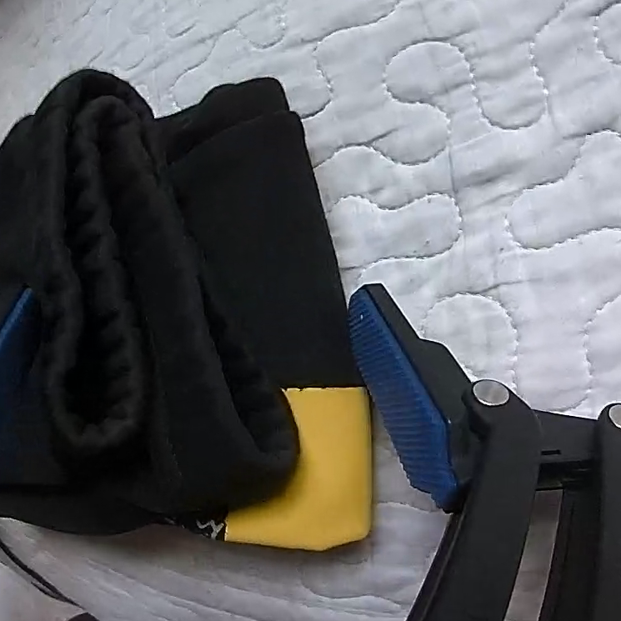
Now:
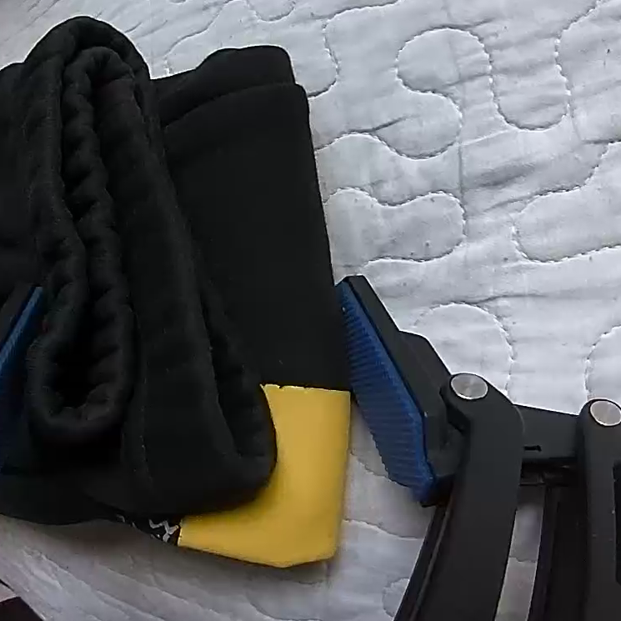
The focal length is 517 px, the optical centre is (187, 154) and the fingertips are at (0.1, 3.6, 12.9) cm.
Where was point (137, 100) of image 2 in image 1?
[143, 142]
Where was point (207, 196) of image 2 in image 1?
[223, 221]
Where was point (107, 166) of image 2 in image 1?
[113, 203]
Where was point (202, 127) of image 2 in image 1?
[206, 160]
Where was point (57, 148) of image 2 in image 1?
[61, 189]
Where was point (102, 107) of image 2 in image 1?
[110, 151]
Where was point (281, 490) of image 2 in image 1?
[308, 481]
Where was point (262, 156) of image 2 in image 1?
[269, 179]
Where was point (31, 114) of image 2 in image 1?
[39, 161]
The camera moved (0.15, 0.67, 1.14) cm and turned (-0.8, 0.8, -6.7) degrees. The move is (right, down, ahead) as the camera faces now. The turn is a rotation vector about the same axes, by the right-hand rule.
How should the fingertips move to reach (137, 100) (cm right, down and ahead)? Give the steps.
Match in image 1: (143, 142)
Lens distortion: small
Without the rotation = (143, 142) rotated by (0.8, -0.8, 6.7) degrees = (138, 129)
Parallax in y = 129 - 100 = 29 px
Pixels from centre = 129 - 154 = -25 px
Depth = (focal length · move down - pixels from centre · move ahead) / parallax = (517 · 0.67 - (-25) · 1.14) / 29 = (346.39 - (-28.5)) / 29 = 374.89 / 29 = 12.9 cm
Right of the camera = (x - centre x) · depth / focal length = (137 - 187) · 12.9 / 517 = -1.2 cm
Down from the camera = (y - centre y) · depth / focal length = (100 - 154) · 12.9 / 517 = -1.3 cm
From the fingertips = (right, down, depth) - fingertips = (-1.2, -1.3, 12.9) - (0.1, 3.6, 12.9) = (-1.3, -4.9, 0.0) cm
If I closed now, would that point be between the fingertips? no
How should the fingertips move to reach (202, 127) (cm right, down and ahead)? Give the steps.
Match in image 1: (206, 160)
Lens distortion: small
Without the rotation = (206, 160) rotated by (0.8, -0.8, 6.7) degrees = (198, 155)
Parallax in y = 155 - 127 = 28 px
Pixels from centre = 155 - 154 = 1 px
Depth = (focal length · move down - pixels from centre · move ahead) / parallax = (517 · 0.67 - 1 · 1.14) / 28 = (346.39 - 1.14) / 28 = 345.25 / 28 = 12.3 cm
Right of the camera = (x - centre x) · depth / focal length = (202 - 187) · 12.3 / 517 = 0.4 cm
Down from the camera = (y - centre y) · depth / focal length = (127 - 154) · 12.3 / 517 = -0.6 cm
From the fingertips = (right, down, depth) - fingertips = (0.4, -0.6, 12.3) - (0.1, 3.6, 12.9) = (0.3, -4.2, -0.6) cm
If I closed now, would that point be between the fingertips? no
